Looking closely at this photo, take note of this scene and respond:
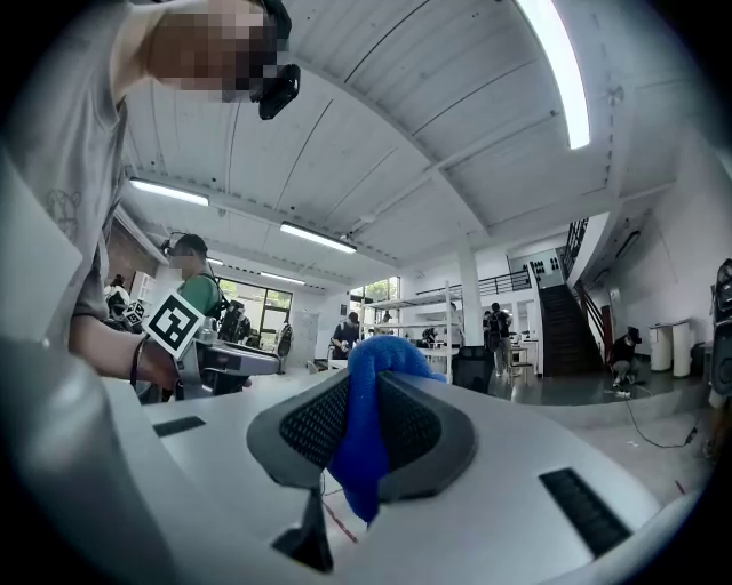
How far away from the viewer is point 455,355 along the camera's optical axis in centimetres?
204.8

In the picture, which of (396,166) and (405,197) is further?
(405,197)

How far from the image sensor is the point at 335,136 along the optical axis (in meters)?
1.28

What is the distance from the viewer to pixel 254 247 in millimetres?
3484

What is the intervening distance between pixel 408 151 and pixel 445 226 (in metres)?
1.55

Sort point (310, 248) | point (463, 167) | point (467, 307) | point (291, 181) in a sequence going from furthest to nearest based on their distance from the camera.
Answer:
point (310, 248)
point (467, 307)
point (291, 181)
point (463, 167)

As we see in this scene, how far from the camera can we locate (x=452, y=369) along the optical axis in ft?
6.41

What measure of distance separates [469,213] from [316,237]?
2.09m

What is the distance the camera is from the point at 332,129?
120.9 cm

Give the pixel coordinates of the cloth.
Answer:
[368, 401]

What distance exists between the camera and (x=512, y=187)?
1534mm

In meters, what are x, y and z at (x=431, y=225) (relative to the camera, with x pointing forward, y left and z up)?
(2.534, -1.027, 0.975)

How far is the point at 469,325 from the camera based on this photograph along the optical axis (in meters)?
2.29

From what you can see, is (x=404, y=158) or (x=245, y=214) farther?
(x=245, y=214)

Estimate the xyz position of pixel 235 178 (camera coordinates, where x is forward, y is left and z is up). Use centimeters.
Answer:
(164.8, 164.7, 137.0)

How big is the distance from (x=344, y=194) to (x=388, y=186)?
0.56 m

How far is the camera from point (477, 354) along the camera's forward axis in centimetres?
183.7

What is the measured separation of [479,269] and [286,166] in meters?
8.65
